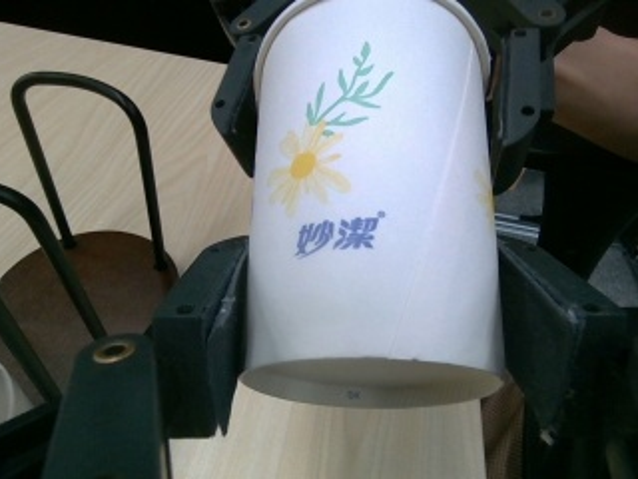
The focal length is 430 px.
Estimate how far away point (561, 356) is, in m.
0.069
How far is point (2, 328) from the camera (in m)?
0.154
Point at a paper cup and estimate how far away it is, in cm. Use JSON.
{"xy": [375, 334], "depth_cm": 6.8}
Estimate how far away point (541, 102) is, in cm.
11.4
